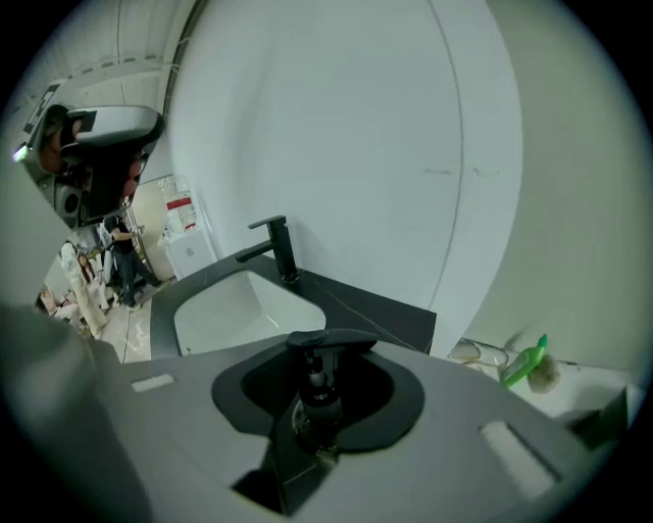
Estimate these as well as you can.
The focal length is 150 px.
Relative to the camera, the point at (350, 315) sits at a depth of 12 inches.
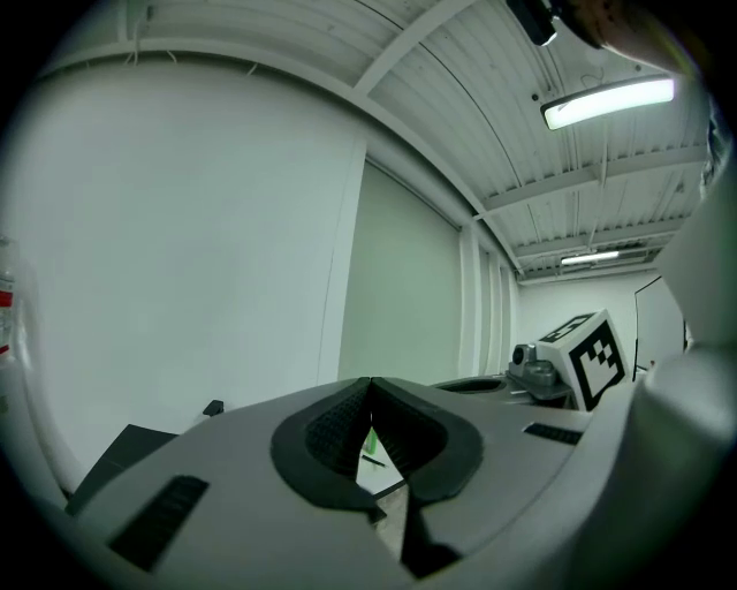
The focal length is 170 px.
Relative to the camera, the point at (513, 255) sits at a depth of 107 inches.
